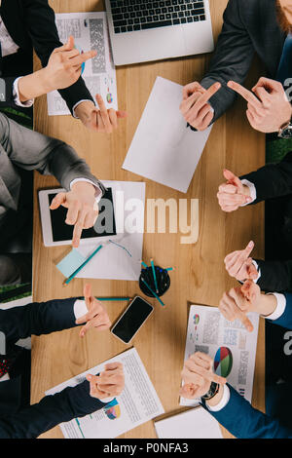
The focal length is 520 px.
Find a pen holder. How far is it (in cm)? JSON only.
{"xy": [151, 282], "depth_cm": 155.1}
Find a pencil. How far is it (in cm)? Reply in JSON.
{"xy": [82, 266], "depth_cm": 155.6}
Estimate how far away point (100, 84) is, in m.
1.56
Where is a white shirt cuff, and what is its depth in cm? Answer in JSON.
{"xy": [93, 184], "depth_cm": 146.9}
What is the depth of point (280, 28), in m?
1.46
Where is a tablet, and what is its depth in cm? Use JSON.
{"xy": [66, 230], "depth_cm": 155.9}
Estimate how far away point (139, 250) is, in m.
1.57
